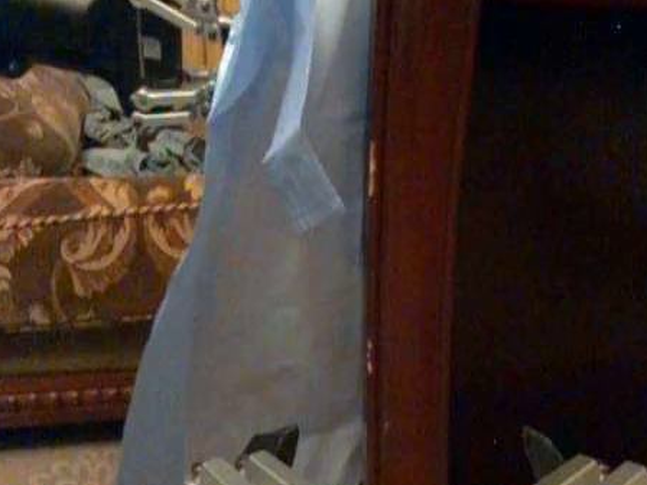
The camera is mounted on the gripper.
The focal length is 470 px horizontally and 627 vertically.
Looking at the point at (179, 15) and the point at (3, 136), the camera sits closer to the point at (179, 15).
The Euclidean distance from the point at (179, 15) to the point at (25, 0) measures 9.2 centimetres.
The distance between the lens and the point at (25, 0) is 32.2 centimetres.
The point at (91, 130) sits 155.8 centimetres from the camera.
Out of the point at (107, 26) and the point at (120, 210), the one further from the camera is the point at (120, 210).
From where the picture was taken, the point at (416, 32) is about 30.2 centimetres away.
